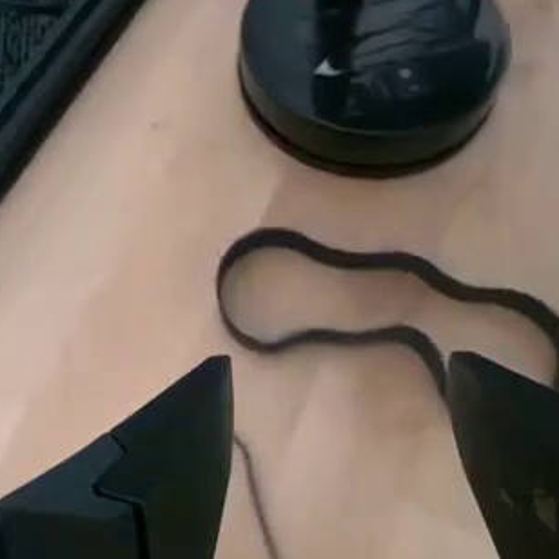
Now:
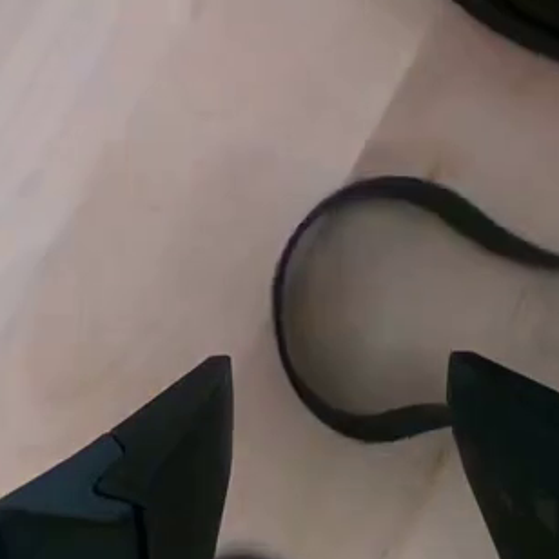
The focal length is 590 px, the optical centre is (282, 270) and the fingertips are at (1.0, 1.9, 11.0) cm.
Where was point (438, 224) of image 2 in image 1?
[297, 253]
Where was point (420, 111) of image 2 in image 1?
[282, 205]
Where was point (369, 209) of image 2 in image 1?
[262, 251]
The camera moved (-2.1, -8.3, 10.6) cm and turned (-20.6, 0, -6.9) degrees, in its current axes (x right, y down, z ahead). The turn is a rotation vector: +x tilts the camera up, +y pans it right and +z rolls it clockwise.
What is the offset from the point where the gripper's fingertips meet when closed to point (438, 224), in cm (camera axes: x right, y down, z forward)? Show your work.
Match in image 1: (297, 253)
Lens distortion: small
With the camera's turn undone = (297, 253) rotated by (20.6, 0, 6.9) degrees = (314, 31)
Shift in y = 31 - 224 = -193 px
Pixels from centre = 31 - 270 = -239 px
Depth = (focal length × move down - pixels from centre × move ahead) / shift = (590 × (-8.3) - (-239) × 10.6) / (-193) = (-4897 - (-2533.4)) / (-193) = -2363.6 / (-193) = 12.2 cm
Right of the camera = (x - centre x) × depth / focal length = (438 - 282) × 12.2 / 590 = 3.2 cm
Down from the camera = (y - centre y) × depth / focal length = (224 - 270) × 12.2 / 590 = -1.0 cm
From the fingertips = (right, down, depth) - fingertips = (3.2, -1.0, 12.2) - (1.0, 1.9, 11.0) = (2.2, -2.9, 1.2) cm
Would the fingertips close on that exact spot? no
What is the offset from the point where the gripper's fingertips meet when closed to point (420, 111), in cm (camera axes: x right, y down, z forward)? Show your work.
Match in image 1: (282, 205)
Lens distortion: small
With the camera's turn undone = (282, 205) rotated by (20.6, 0, 6.9) degrees = (305, -28)
Shift in y = -28 - 111 = -139 px
Pixels from centre = -28 - 270 = -298 px
Depth = (focal length × move down - pixels from centre × move ahead) / shift = (590 × (-8.3) - (-298) × 10.6) / (-139) = (-4897 - (-3158.8)) / (-139) = -1738.2 / (-139) = 12.5 cm
Right of the camera = (x - centre x) × depth / focal length = (420 - 282) × 12.5 / 590 = 2.9 cm
Down from the camera = (y - centre y) × depth / focal length = (111 - 270) × 12.5 / 590 = -3.4 cm
From the fingertips = (right, down, depth) - fingertips = (2.9, -3.4, 12.5) - (1.0, 1.9, 11.0) = (1.9, -5.3, 1.5) cm
Would the fingertips close on that exact spot? no
